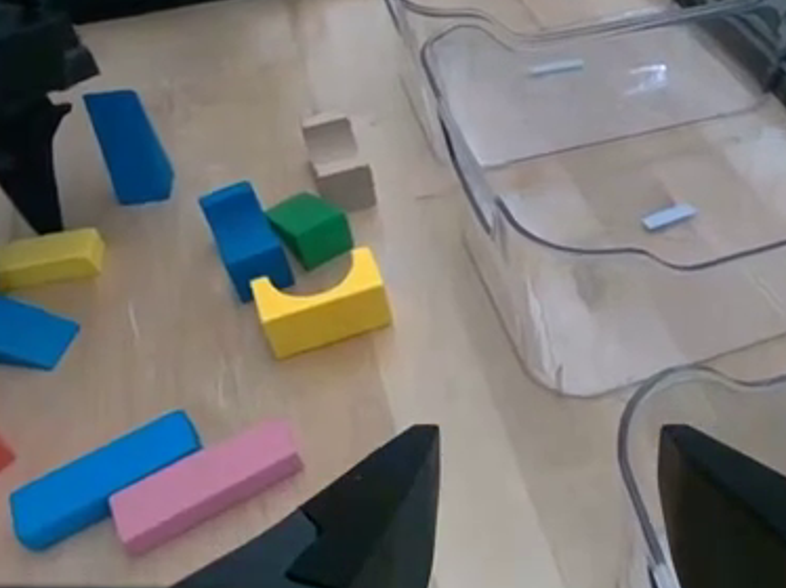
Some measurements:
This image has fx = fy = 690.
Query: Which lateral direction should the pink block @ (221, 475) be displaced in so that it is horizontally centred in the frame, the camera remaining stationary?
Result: right
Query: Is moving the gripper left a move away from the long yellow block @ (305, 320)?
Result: no
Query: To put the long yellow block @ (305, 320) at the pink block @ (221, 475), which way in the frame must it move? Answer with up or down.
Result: down
